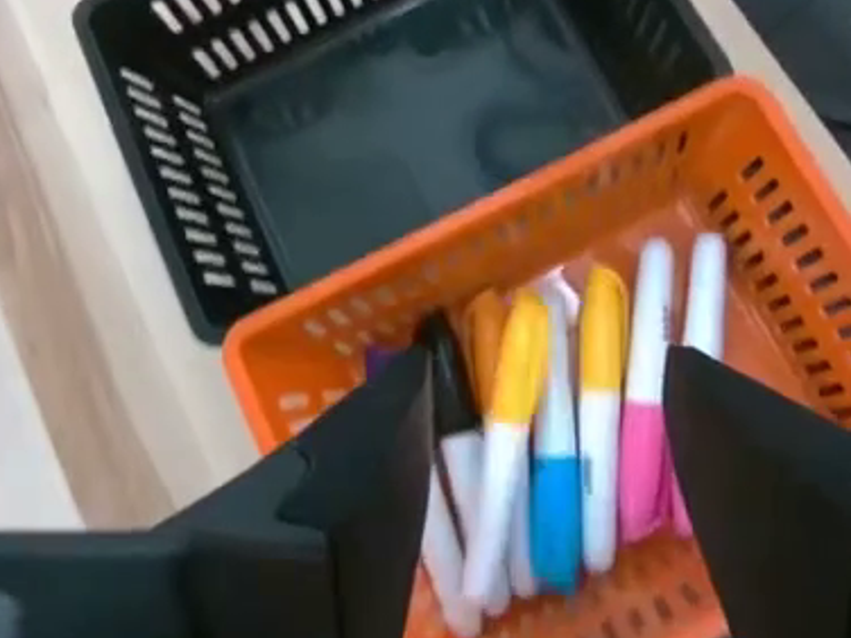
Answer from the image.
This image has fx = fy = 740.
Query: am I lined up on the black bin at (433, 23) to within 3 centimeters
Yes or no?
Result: No
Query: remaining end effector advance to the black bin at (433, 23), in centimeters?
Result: Approximately 17.4 centimeters.
